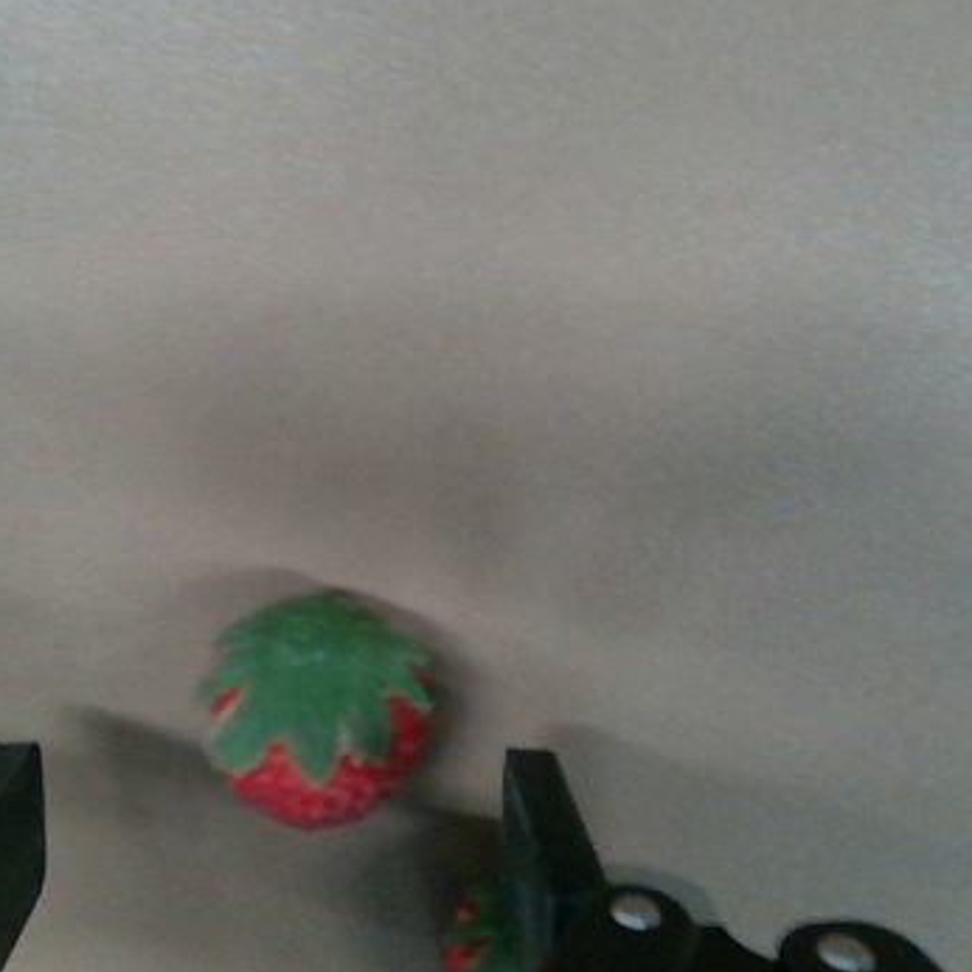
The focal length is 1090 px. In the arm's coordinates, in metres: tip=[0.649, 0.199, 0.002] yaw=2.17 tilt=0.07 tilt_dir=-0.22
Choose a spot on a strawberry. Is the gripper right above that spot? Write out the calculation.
Strawberry: pixel (318, 703)
Going straight down, the gripper lands at: (285, 776)
Error right in the picture ~ 0.007 m
Error up in the picture ~ 0.025 m
Picture right, in the arm's axes = (cos(yaw), sin(yaw)) = (cos(2.17), sin(2.17)) = (-0.564, 0.826)
Picture up, in the arm's axes = (-sin(yaw), cos(yaw)) = (-0.826, -0.564)
Move = error right * picture right + error up * picture up = 0.007 * (-0.564, 0.826) + 0.025 * (-0.826, -0.564) = (-0.025, -0.008) m
Goal = tip + move = (0.649, 0.199) + (-0.025, -0.008) = (0.624, 0.191) m
Distance to move = sqrt((-0.025)**2 + (-0.008)**2) = 0.026 m
Lined up (within 0.02 m)? 0.026 >= 0.02, so no
